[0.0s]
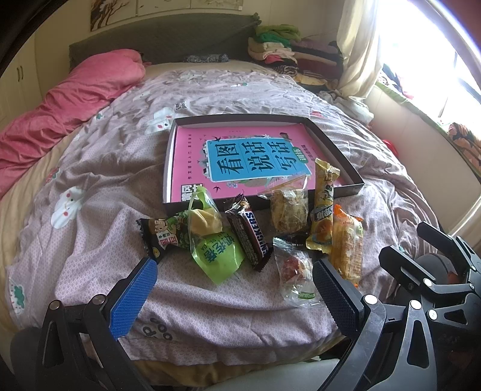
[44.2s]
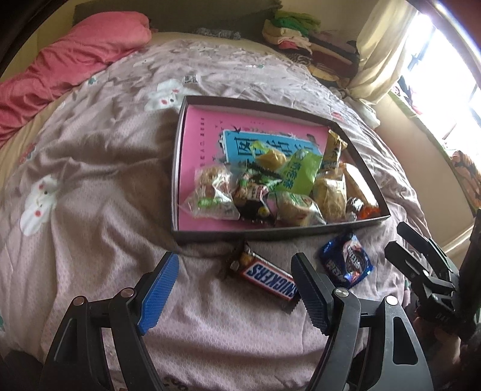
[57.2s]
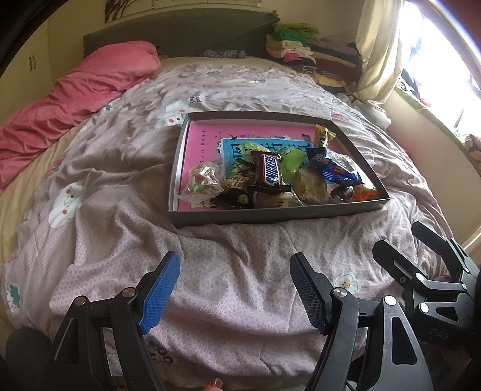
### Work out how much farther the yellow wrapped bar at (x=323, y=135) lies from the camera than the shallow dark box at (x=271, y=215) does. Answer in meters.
0.070 metres

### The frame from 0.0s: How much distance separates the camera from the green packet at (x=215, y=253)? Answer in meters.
0.178 metres

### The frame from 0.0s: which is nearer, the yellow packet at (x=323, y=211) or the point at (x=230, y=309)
The point at (x=230, y=309)

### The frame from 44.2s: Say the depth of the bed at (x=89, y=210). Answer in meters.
0.147 metres

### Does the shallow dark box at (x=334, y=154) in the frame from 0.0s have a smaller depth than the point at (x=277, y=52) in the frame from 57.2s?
Yes

